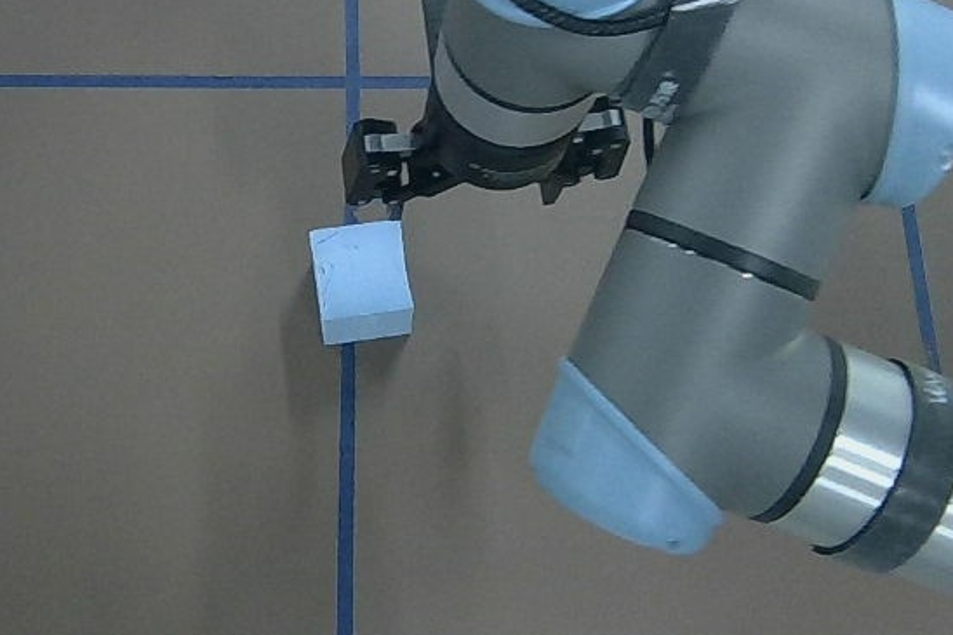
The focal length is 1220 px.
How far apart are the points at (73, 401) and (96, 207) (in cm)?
13.9
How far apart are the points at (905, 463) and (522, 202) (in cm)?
45.5
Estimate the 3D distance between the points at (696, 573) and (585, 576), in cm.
7.2
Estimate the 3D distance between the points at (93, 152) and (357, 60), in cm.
20.5
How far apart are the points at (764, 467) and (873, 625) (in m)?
0.41
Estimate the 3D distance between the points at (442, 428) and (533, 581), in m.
0.11
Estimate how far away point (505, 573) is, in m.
0.78
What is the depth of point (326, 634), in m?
0.76
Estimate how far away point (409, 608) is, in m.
0.77
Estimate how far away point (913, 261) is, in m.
0.85
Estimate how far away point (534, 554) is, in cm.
78.5
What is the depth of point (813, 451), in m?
0.43
